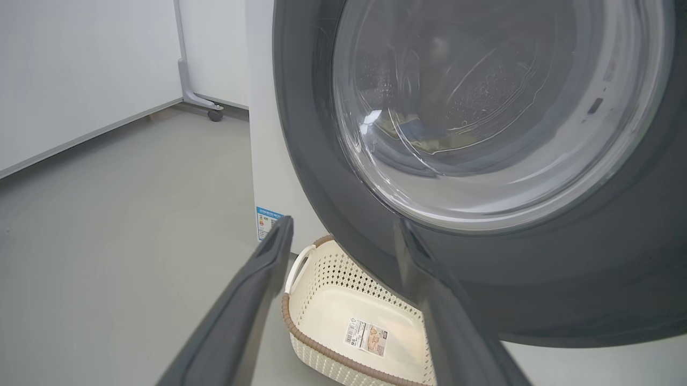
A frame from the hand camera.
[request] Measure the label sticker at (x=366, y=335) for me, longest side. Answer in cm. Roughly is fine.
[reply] Best guess, 8 cm.
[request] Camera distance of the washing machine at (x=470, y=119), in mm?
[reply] It's 379 mm away.
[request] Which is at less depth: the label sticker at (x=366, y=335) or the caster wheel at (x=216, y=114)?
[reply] It's the label sticker.
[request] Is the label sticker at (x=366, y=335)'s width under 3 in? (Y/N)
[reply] Y
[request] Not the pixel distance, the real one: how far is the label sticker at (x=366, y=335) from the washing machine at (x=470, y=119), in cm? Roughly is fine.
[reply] They're about 44 cm apart.
